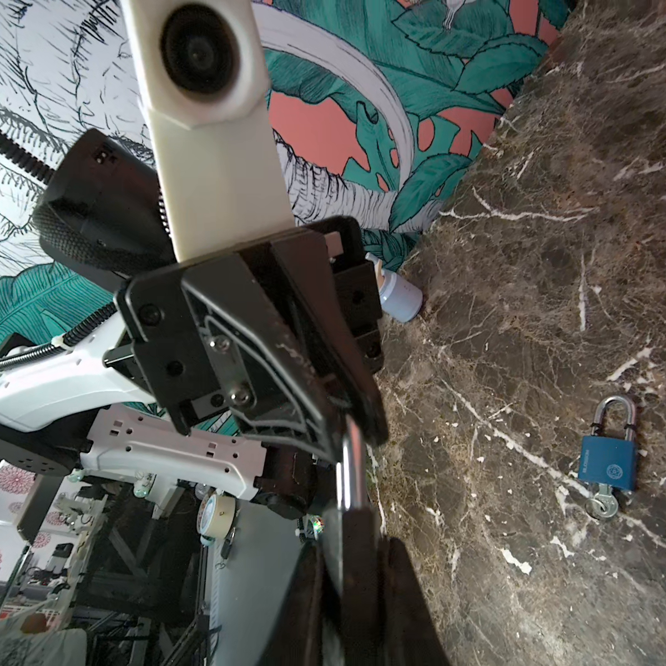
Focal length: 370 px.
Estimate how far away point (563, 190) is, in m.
0.446
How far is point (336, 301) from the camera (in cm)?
11.2
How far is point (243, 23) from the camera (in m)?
0.104
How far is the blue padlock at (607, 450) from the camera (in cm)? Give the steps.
Actual span ≈ 9.2 cm
Endpoints: (603, 517), (612, 396)
Span in the image = √((612 − 603)² + (517 − 396)²) = 121 px
Depth = focal length × actual span ÷ span in the image = 370 × 9.2 ÷ 121 = 28.1 cm
